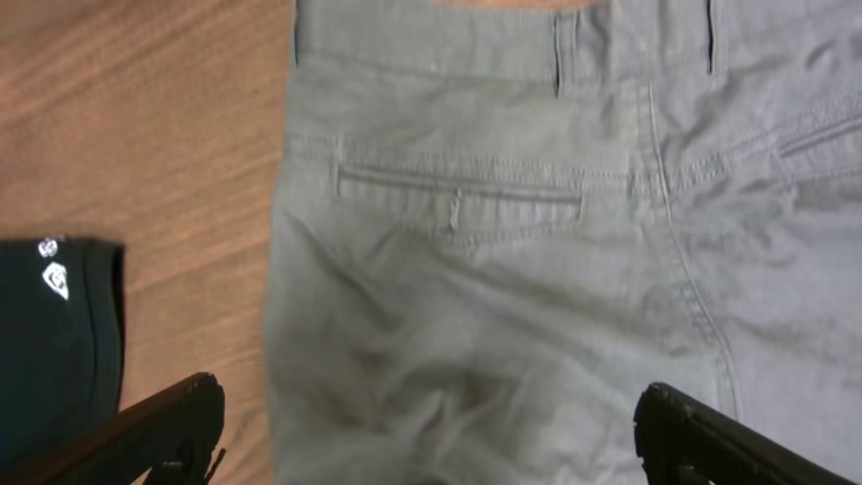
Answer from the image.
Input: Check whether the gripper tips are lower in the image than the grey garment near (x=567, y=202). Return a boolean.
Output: true
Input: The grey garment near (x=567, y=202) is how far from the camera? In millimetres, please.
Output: approx. 246 mm
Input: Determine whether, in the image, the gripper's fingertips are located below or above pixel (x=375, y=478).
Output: above
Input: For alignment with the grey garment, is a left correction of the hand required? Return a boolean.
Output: false
